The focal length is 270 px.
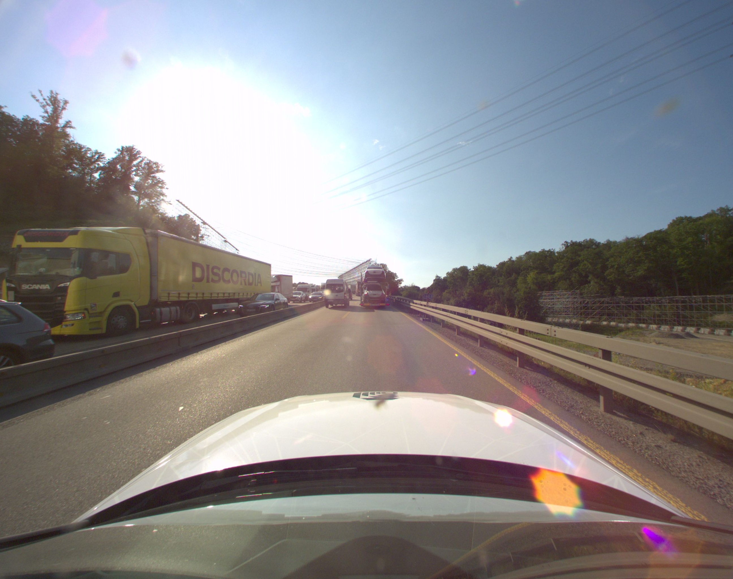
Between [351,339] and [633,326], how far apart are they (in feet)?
339

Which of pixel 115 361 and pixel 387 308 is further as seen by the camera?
pixel 387 308

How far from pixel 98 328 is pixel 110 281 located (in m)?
1.55

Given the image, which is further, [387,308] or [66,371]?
[387,308]

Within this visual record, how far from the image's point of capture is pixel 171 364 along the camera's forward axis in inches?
229

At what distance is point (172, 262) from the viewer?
477 inches

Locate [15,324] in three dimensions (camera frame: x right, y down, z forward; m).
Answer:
(-6.14, 0.63, 4.72)

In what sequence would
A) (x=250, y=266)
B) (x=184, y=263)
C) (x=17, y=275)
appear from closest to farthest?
(x=17, y=275) < (x=184, y=263) < (x=250, y=266)

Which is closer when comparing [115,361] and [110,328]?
[115,361]

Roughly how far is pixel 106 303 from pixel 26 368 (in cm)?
655

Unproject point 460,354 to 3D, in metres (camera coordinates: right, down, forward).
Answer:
(2.08, 1.53, 6.39)

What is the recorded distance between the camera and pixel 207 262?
14.8m

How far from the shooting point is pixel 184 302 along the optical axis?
1299cm

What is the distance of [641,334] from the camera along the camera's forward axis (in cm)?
6010

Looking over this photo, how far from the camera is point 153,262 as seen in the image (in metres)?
11.2

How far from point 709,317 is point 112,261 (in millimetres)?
124376

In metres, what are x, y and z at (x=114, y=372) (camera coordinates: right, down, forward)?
(-4.89, 1.58, 5.21)

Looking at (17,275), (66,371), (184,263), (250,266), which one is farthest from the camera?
(250,266)

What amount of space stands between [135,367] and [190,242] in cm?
955

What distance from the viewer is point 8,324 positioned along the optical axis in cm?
460

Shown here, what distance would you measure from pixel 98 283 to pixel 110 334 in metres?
1.77

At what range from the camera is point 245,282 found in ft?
64.0

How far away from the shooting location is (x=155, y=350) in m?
6.24
